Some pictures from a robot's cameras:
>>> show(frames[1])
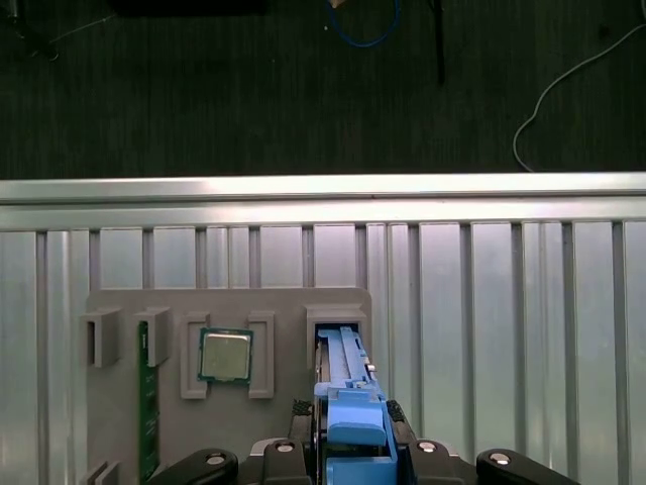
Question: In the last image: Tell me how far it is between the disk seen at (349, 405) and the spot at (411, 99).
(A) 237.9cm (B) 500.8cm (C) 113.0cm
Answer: C

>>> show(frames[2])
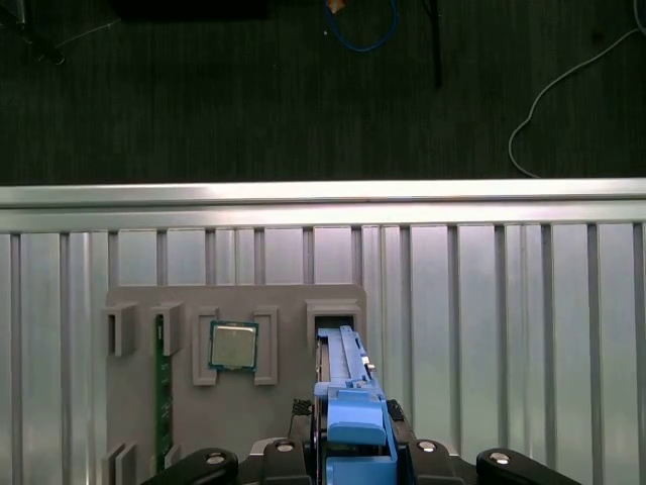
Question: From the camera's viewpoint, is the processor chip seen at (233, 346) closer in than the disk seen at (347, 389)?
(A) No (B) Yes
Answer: A

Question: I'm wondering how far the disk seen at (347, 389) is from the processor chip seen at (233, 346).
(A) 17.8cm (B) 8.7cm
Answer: A

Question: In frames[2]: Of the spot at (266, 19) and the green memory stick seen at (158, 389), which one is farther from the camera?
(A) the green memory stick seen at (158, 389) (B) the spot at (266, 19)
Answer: B

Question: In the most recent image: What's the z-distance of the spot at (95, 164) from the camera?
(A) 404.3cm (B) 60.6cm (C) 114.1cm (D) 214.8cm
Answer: C

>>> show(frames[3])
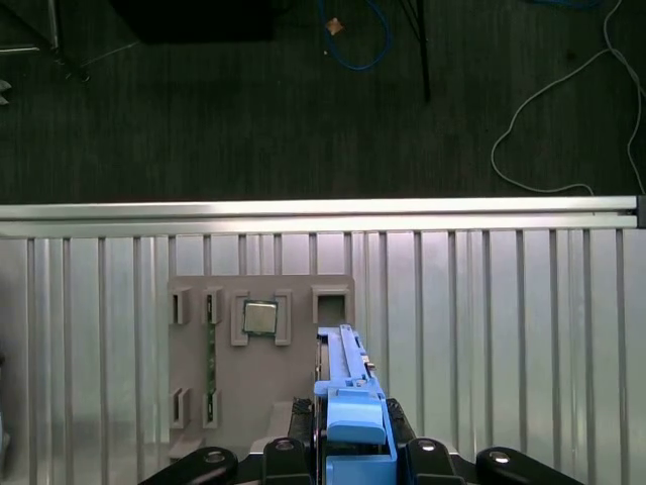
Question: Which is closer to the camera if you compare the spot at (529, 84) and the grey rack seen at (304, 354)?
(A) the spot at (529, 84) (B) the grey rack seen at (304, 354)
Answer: B

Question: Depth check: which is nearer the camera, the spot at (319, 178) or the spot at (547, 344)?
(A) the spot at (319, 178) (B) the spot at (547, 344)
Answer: B

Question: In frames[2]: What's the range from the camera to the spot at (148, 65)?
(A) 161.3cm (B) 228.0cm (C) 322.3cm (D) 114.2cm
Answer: D

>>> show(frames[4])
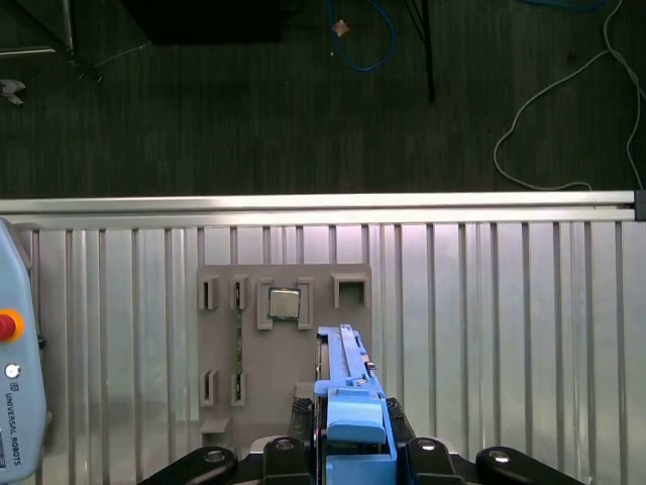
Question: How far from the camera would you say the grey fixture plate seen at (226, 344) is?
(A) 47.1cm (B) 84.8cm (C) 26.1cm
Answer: A

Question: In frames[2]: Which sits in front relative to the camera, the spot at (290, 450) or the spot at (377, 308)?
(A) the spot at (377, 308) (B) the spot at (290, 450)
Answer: B

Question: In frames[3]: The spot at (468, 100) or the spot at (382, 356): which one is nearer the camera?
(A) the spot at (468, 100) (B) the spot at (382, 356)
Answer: B

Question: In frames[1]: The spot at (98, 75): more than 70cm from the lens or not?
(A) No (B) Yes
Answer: B

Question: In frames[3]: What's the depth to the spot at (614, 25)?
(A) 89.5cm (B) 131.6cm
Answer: B

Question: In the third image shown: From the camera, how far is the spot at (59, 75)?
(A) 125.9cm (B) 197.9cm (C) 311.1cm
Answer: A

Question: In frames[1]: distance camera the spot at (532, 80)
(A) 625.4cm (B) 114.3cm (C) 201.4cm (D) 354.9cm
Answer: B

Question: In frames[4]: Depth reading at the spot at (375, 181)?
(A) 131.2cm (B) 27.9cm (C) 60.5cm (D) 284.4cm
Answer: A

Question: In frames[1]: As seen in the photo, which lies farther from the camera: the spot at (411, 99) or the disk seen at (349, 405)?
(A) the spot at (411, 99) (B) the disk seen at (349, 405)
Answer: A

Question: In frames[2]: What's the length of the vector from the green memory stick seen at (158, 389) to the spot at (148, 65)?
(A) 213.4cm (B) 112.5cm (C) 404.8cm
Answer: B

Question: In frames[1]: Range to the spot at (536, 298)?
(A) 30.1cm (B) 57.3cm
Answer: A

